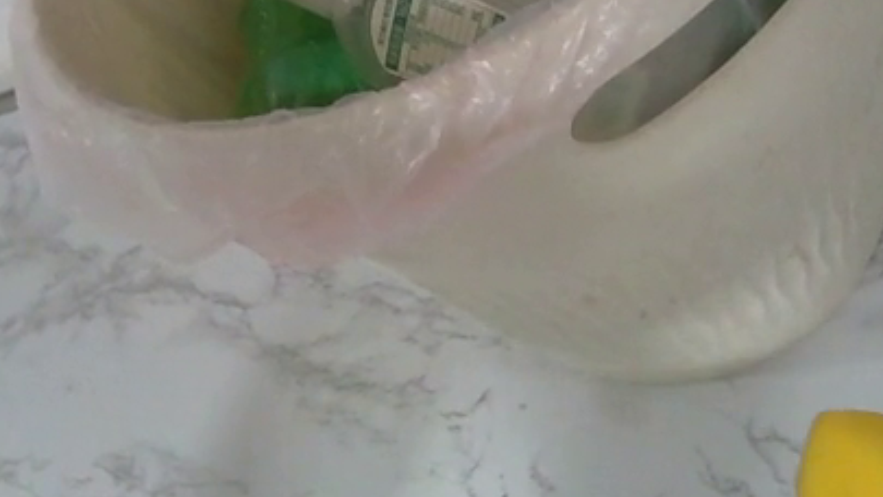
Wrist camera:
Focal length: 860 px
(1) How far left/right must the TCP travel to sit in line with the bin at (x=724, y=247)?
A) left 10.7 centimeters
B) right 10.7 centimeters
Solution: B)
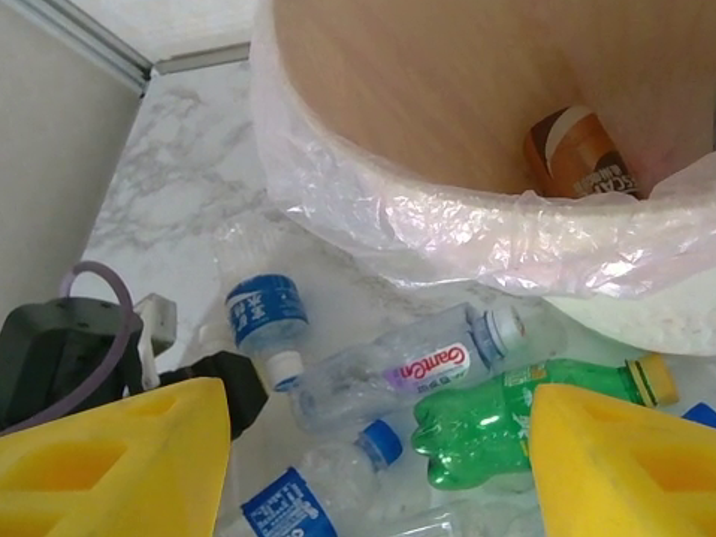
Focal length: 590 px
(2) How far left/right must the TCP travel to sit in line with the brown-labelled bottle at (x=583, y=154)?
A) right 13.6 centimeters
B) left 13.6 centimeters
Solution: A)
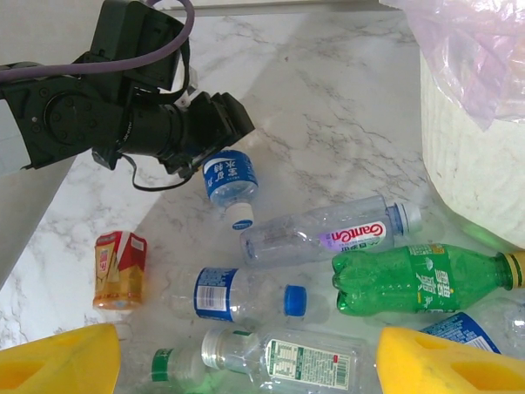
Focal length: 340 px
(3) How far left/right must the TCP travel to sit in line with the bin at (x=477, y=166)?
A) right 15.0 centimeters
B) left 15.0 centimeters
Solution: A)
